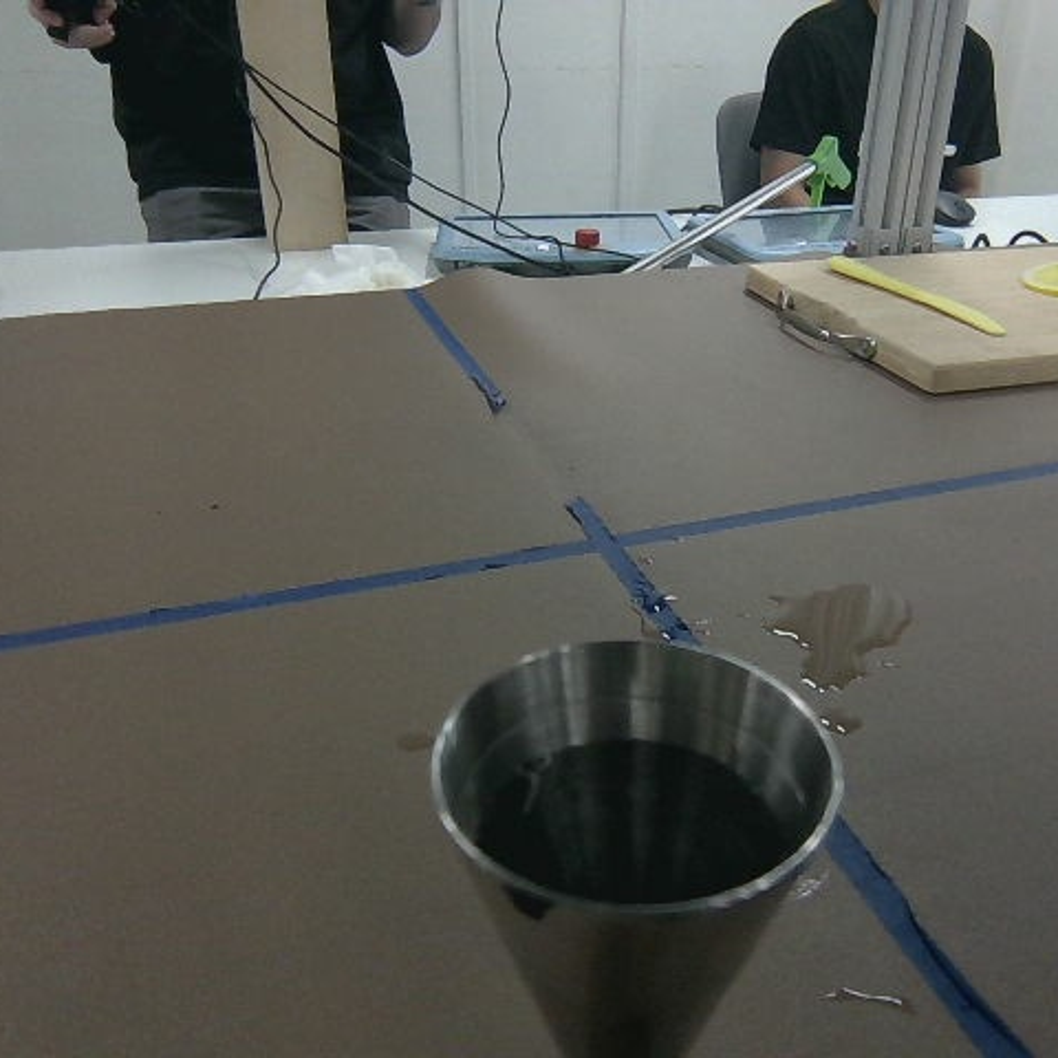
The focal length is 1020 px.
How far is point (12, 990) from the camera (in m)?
0.225
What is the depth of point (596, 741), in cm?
15.5
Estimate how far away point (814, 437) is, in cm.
51.3
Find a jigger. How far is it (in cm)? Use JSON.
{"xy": [635, 794], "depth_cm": 15.5}
